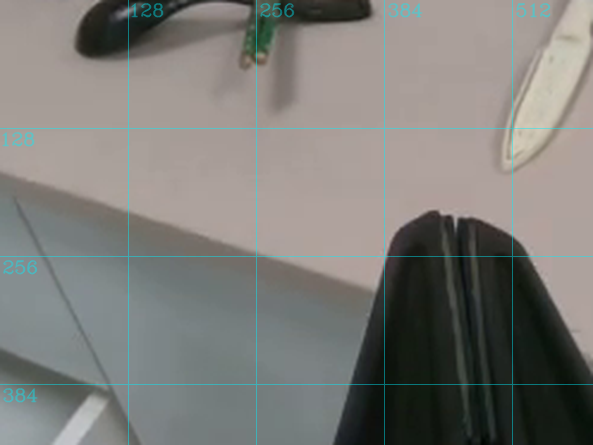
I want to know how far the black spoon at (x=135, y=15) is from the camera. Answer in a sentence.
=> Judging by eye, the black spoon at (x=135, y=15) is 46.1 cm from the camera.
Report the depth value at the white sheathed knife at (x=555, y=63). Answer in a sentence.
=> Looking through the camera, the white sheathed knife at (x=555, y=63) is about 45.5 cm away.
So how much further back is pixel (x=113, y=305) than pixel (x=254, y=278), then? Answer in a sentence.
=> Pixel (x=113, y=305) sits deeper in the scene than pixel (x=254, y=278), by 8.7 cm.
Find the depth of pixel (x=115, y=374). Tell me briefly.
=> The camera is separated from pixel (x=115, y=374) by 56.6 cm.
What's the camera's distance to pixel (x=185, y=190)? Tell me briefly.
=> From the lens, pixel (x=185, y=190) is about 39.0 cm away.
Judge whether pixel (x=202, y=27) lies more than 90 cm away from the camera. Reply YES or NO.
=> NO
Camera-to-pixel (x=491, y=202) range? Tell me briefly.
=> The picture puts pixel (x=491, y=202) at a depth of 38.4 cm.
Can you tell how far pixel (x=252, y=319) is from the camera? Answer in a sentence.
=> The estimated depth of pixel (x=252, y=319) from the camera is 43.2 cm.
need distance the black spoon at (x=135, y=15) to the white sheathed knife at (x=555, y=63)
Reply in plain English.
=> Straight-line distance, the black spoon at (x=135, y=15) to the white sheathed knife at (x=555, y=63): 24.3 cm.
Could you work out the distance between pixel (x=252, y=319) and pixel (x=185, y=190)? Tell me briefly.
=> The distance of pixel (x=252, y=319) from pixel (x=185, y=190) is about 8.5 cm.
